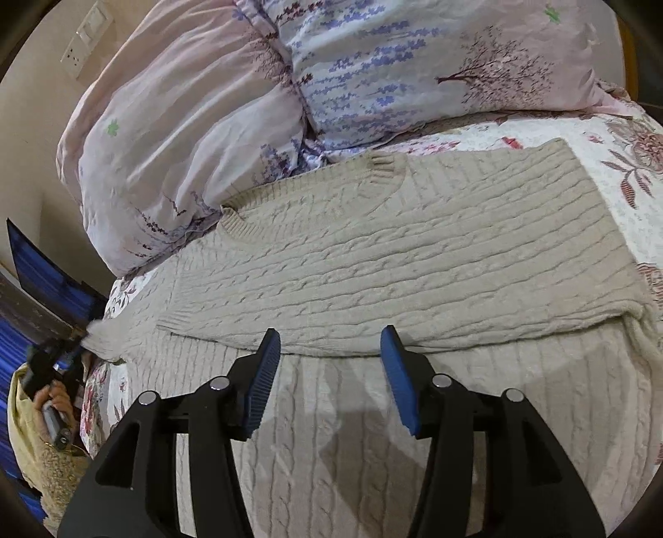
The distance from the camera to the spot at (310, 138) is 0.267 meters.
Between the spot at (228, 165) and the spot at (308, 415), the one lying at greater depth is the spot at (228, 165).
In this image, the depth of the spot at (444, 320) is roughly 0.125 meters.
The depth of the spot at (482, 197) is 0.153 meters.
